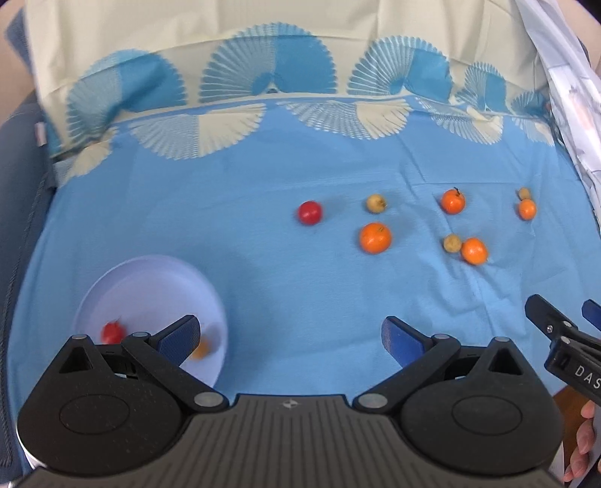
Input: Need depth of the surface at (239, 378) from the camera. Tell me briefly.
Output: The distance from the camera to the surface at (239, 378) is 0.258 m.
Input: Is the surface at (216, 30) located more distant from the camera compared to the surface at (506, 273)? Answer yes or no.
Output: yes
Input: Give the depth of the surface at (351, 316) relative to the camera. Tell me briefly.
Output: The surface at (351, 316) is at a depth of 0.294 m.
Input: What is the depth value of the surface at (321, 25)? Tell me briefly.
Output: Seen from the camera, the surface at (321, 25) lies at a depth of 0.397 m.
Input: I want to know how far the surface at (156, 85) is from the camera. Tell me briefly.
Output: The surface at (156, 85) appears at a camera distance of 0.404 m.
